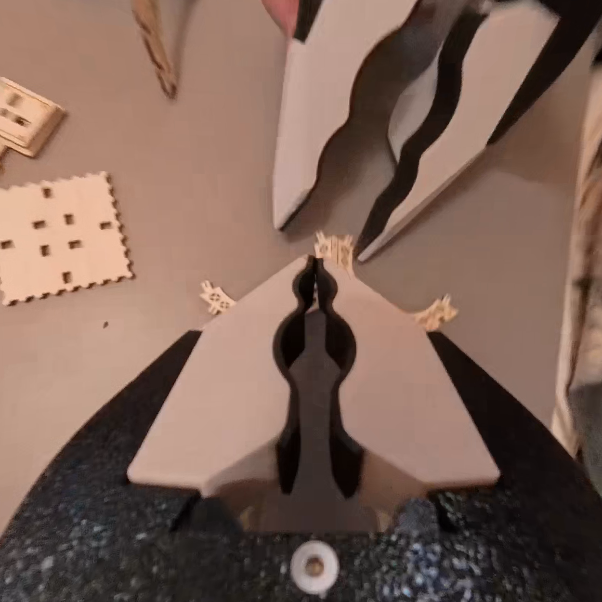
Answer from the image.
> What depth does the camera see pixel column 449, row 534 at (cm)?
about 5.7 cm
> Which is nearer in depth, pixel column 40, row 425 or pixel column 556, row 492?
pixel column 556, row 492
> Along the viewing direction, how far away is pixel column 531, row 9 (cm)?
about 11.7 cm
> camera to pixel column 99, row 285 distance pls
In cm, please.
about 16.2 cm
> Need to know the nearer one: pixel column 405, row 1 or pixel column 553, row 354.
pixel column 405, row 1
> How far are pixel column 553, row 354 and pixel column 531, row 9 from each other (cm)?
about 14.7 cm
